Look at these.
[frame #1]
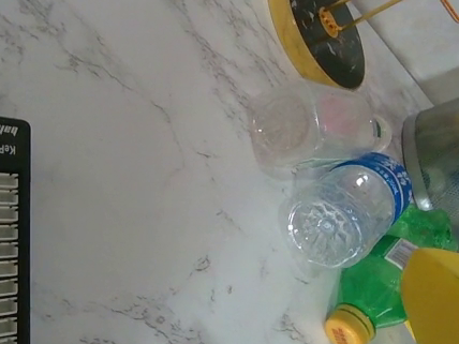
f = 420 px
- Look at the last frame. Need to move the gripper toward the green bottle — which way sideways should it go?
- right
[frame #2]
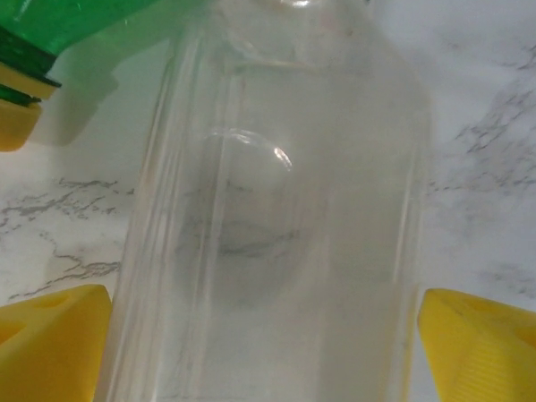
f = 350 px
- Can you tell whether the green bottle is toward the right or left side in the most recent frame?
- left
